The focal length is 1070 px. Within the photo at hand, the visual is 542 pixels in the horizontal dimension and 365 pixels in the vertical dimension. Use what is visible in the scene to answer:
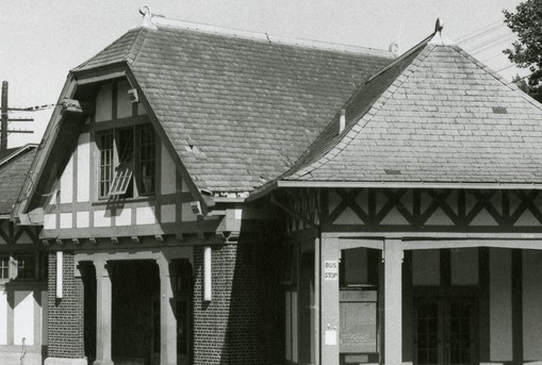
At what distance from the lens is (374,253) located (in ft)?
75.0

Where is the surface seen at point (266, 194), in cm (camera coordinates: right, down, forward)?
(-9, 24, 2218)

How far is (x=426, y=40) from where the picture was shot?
24.4 meters

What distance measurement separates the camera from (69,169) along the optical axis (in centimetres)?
2882

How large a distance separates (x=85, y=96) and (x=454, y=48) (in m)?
9.73

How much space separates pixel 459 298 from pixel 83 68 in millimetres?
10989

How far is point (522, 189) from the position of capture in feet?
66.9

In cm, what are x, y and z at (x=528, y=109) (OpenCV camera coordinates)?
(555, -159, 2283)

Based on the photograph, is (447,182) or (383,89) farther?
(383,89)

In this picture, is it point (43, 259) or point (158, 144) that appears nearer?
point (158, 144)

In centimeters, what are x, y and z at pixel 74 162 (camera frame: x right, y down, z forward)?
(-521, -53, 2865)

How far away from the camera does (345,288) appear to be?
2257cm

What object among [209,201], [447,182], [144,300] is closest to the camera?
[447,182]

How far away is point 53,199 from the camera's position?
29113 mm

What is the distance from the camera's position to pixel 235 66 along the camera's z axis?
28.2 m

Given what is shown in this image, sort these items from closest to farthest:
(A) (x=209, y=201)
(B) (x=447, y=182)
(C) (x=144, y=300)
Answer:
(B) (x=447, y=182) < (A) (x=209, y=201) < (C) (x=144, y=300)

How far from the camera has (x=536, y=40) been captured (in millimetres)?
42304

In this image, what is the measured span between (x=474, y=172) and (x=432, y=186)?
1.10 meters

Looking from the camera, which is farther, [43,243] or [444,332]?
[43,243]

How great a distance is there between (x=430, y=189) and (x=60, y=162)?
472 inches

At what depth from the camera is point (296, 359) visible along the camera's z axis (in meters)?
23.3

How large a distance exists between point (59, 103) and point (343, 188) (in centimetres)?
1002

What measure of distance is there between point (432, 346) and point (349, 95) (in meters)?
8.87
